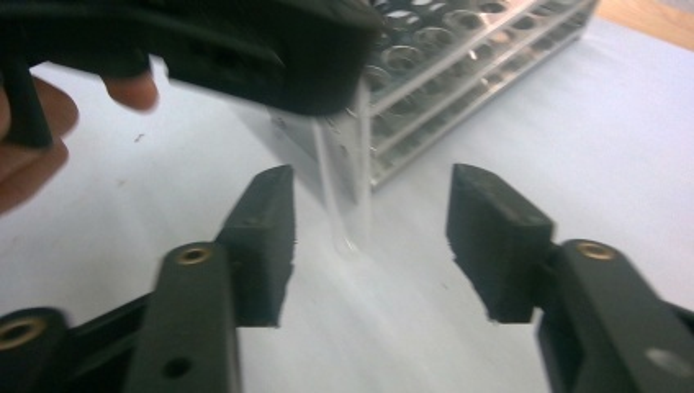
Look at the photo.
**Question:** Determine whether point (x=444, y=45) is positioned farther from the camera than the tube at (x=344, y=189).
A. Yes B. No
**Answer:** B

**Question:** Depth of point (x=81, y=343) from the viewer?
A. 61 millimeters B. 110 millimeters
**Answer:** A

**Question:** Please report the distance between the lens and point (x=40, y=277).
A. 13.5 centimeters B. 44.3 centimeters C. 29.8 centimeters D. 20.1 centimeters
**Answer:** D

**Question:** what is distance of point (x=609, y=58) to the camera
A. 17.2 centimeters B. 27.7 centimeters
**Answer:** B

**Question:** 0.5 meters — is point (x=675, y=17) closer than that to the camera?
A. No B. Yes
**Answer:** B

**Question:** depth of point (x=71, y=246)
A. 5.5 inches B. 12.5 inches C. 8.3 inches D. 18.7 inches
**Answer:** C

